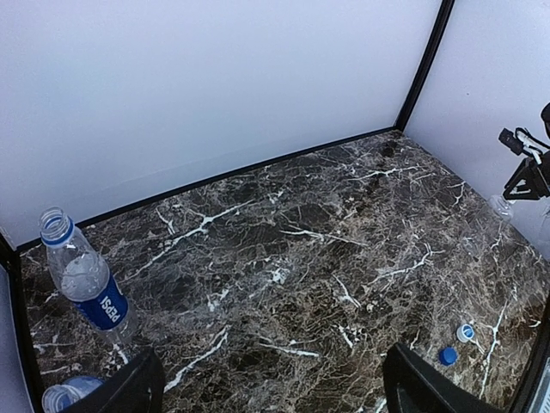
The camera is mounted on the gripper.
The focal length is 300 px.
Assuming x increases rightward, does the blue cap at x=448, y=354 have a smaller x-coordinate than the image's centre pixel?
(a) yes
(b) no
b
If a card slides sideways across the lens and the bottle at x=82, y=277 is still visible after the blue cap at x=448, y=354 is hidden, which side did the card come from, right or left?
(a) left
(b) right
b
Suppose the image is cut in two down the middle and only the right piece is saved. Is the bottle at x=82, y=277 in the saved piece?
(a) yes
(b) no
b
